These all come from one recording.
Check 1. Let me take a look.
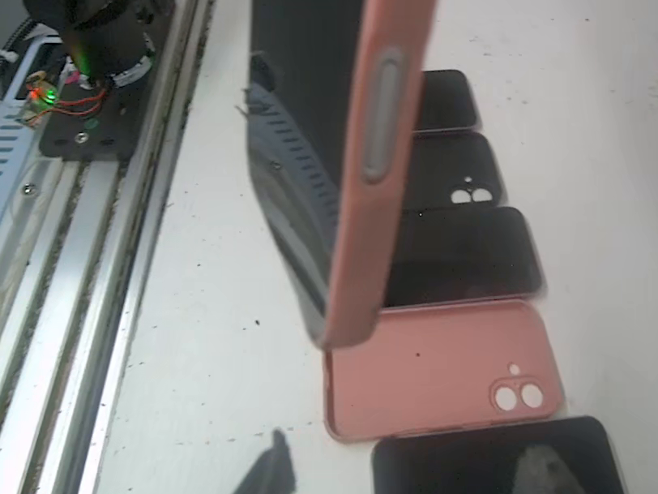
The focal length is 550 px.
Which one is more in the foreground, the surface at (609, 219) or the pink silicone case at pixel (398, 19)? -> the pink silicone case at pixel (398, 19)
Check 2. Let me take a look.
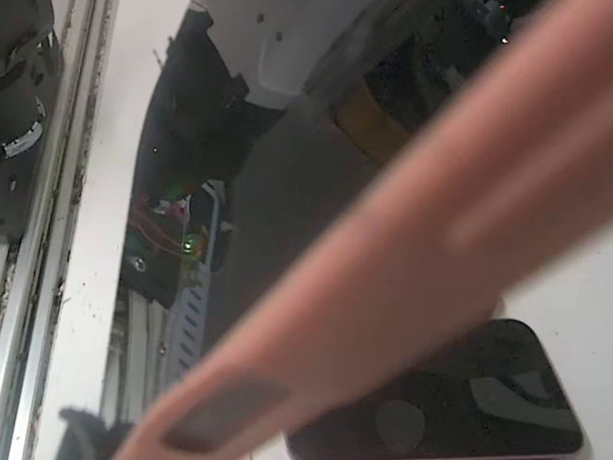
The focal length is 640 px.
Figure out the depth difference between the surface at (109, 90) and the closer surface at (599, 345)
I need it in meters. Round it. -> 0.08 m
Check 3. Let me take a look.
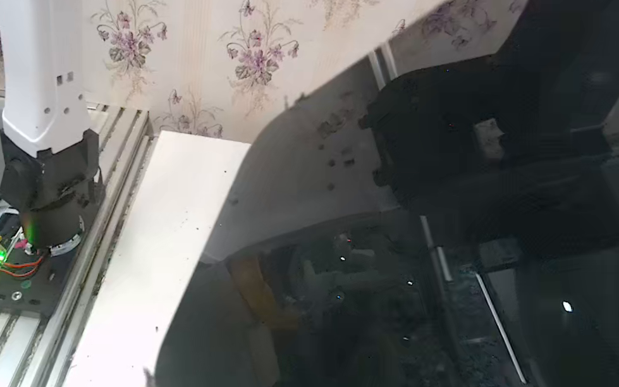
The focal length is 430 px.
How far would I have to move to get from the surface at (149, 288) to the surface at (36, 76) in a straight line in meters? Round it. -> 0.24 m
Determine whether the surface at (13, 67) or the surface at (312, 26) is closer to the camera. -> the surface at (13, 67)
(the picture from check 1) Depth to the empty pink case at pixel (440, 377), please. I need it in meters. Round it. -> 0.37 m
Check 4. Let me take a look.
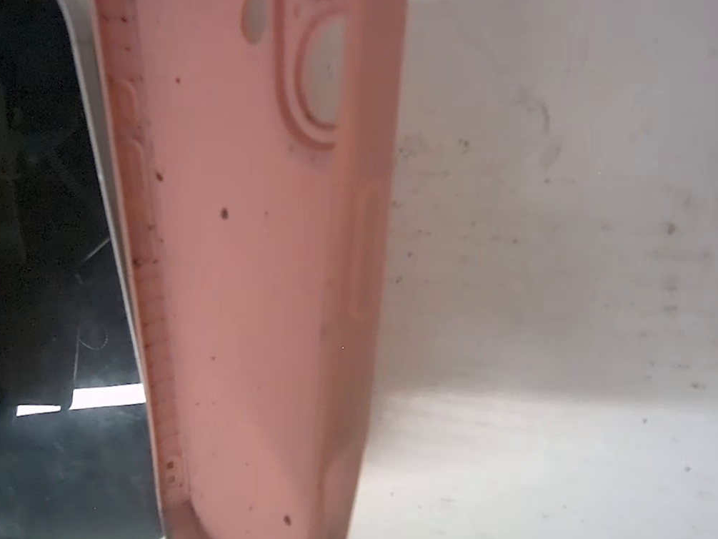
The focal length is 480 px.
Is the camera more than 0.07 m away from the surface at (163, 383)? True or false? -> true
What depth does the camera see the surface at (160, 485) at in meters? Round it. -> 0.13 m
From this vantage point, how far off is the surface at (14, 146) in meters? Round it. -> 0.11 m
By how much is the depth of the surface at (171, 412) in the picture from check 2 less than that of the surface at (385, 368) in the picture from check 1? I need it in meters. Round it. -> 0.30 m
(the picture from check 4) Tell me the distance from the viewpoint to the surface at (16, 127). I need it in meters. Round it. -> 0.11 m
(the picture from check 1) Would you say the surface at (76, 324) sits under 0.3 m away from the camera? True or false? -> false
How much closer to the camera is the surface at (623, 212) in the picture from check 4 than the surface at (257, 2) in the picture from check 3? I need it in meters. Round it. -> 0.53 m
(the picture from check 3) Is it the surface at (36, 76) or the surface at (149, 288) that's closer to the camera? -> the surface at (36, 76)
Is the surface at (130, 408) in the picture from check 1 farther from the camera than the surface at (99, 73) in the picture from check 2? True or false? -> false
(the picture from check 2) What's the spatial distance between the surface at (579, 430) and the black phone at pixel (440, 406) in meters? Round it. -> 0.07 m
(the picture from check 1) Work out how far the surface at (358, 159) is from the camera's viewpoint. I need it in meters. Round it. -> 0.08 m
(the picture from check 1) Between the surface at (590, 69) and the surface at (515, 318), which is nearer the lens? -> the surface at (515, 318)
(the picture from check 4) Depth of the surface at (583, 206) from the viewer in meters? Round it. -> 0.10 m
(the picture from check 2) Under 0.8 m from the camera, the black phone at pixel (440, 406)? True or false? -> true
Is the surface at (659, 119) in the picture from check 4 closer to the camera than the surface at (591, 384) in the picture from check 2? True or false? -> true
